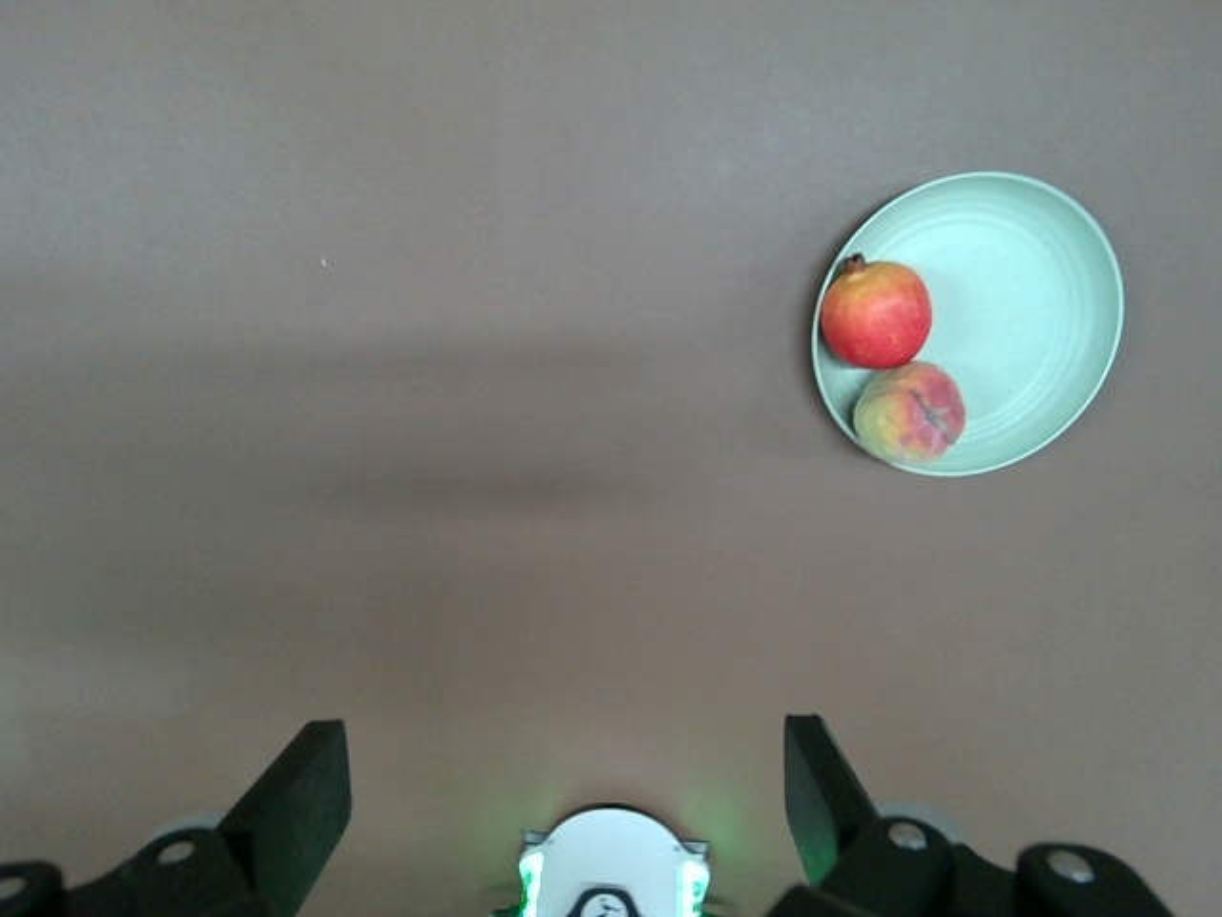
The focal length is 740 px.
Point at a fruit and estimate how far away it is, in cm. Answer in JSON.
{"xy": [875, 319], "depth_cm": 50.9}
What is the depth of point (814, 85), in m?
0.525
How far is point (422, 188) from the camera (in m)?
0.566
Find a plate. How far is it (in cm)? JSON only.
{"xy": [1020, 268], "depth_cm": 54.8}
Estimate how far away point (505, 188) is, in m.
0.561
